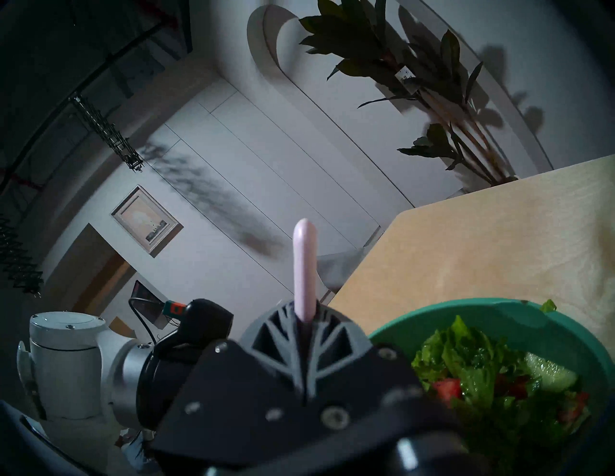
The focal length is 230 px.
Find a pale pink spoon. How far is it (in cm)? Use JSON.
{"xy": [303, 265], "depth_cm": 9.5}
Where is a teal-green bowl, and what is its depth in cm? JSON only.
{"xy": [499, 309], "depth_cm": 12.4}
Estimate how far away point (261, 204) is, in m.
2.31
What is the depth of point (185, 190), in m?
2.16
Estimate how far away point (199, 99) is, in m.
2.23
